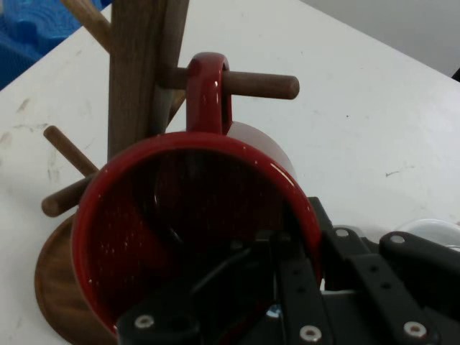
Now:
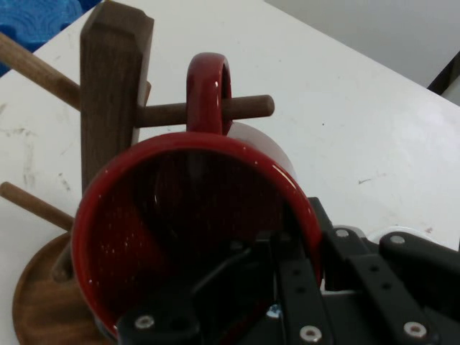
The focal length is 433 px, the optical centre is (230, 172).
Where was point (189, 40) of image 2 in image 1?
[209, 33]
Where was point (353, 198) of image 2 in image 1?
[380, 191]
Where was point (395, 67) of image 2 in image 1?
[417, 58]
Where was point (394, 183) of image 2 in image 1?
[422, 176]
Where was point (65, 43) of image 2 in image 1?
[86, 38]
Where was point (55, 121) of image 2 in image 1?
[78, 116]
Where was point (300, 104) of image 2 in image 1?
[323, 96]
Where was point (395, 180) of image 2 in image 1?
[423, 172]
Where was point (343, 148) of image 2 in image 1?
[369, 140]
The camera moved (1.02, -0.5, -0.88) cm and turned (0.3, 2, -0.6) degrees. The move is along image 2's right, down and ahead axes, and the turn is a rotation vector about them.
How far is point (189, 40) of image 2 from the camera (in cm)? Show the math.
In image 1: (209, 33)
Lens distortion: small
With the camera's turn undone = (209, 33) rotated by (-0.3, -2, 0.6) degrees = (195, 35)
Parallax in x = 195 − 189 = 6 px, too small to triangulate
Estimated depth ≈ 65.3 cm
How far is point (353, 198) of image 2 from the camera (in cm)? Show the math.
In image 1: (380, 191)
Lens distortion: small
With the camera's turn undone = (380, 191) rotated by (-0.3, -2, 0.6) degrees = (363, 195)
Parallax in x = 363 − 353 = 10 px
Pixels from centre = 363 − 230 = 133 px
Depth = (focal length × move right − pixels from centre × move ahead) / parallax = (433 × 1.02 − 133 × (-0.88)) / 10 = (441.66 − (-117.04)) / 10 = 558.7 / 10 = 55.9 cm
